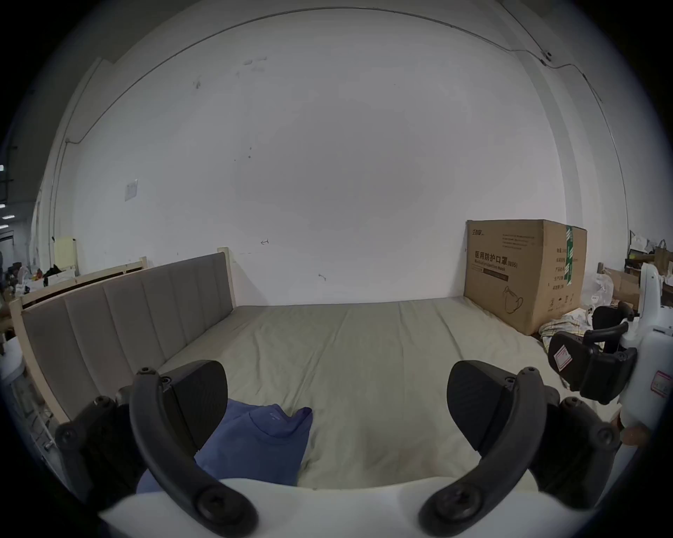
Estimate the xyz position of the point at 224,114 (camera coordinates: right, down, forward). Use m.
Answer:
(-0.762, -1.060, 0.933)

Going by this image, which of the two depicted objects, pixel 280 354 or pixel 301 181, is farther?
pixel 301 181

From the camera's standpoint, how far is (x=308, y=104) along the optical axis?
943 millimetres

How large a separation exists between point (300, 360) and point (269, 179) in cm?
97.0

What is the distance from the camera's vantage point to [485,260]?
91.7 centimetres

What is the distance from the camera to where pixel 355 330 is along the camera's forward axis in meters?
0.822

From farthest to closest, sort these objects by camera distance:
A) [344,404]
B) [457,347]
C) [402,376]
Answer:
1. [457,347]
2. [402,376]
3. [344,404]

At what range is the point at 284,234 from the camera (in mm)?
1103

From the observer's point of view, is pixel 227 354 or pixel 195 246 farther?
pixel 195 246

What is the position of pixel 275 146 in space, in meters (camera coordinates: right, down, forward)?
(-0.363, -0.732, 1.001)

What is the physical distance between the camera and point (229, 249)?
3.658ft

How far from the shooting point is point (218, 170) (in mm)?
1019

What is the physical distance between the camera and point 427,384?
0.461 meters

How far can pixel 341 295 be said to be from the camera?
1.165 meters

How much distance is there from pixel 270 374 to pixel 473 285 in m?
1.181

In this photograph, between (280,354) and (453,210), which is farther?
(453,210)

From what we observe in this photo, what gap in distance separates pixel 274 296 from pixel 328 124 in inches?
42.91

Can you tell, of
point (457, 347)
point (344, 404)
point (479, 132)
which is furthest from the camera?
point (479, 132)

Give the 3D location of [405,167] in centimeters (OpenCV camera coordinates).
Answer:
(39.5, -59.6, 101.9)

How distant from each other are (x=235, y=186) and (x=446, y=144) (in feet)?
4.402

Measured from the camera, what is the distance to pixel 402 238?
1.101 meters

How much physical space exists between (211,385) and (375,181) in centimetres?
115.3

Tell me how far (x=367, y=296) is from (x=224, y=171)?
1186mm
